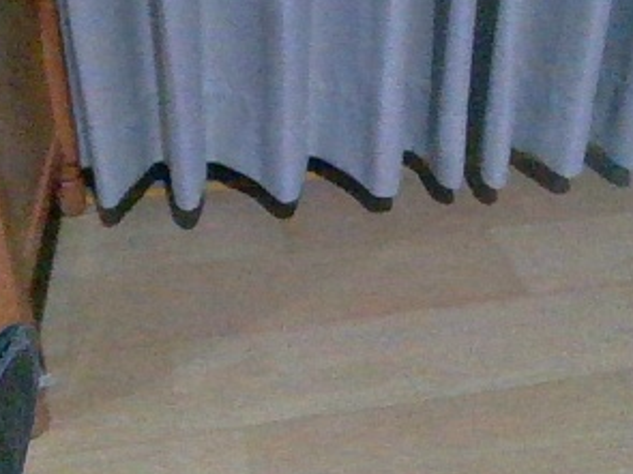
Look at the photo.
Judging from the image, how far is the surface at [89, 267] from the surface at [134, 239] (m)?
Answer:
0.070 metres.
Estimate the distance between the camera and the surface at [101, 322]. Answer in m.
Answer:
0.950 metres.
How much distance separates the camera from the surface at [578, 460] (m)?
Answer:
0.799 metres.
